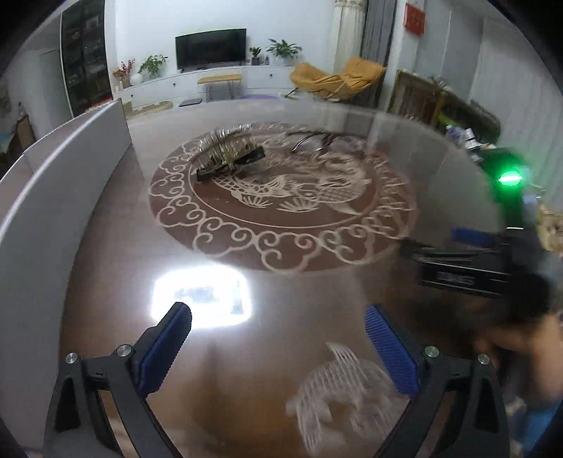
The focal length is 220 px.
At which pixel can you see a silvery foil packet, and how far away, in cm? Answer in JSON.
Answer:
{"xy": [227, 150], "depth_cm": 26.2}

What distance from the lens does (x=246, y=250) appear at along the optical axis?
198 millimetres

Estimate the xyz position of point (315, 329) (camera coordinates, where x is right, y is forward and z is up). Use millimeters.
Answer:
(27, 156, -67)

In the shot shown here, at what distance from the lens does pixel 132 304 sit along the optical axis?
0.15 m

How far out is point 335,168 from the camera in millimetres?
294

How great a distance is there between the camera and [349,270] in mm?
190

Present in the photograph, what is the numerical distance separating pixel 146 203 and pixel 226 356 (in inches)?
8.23

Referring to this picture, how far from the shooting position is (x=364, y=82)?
1.56 m

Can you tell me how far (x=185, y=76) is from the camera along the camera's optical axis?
206.8 centimetres

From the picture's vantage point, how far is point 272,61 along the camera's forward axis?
2.14 meters

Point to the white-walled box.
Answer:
(63,155)

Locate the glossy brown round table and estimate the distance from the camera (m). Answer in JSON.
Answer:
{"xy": [106, 282], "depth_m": 0.164}

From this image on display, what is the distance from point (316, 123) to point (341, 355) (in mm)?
429

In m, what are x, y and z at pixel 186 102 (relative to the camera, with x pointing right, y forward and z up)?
(-1.248, 2.246, 1.864)

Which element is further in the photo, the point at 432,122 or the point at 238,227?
the point at 432,122

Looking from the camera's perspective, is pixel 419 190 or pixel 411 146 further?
pixel 411 146

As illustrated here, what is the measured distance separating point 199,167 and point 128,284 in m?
0.18

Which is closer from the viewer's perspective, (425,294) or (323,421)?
(323,421)

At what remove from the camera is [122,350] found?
61 millimetres

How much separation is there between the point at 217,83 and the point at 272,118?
2.76 metres
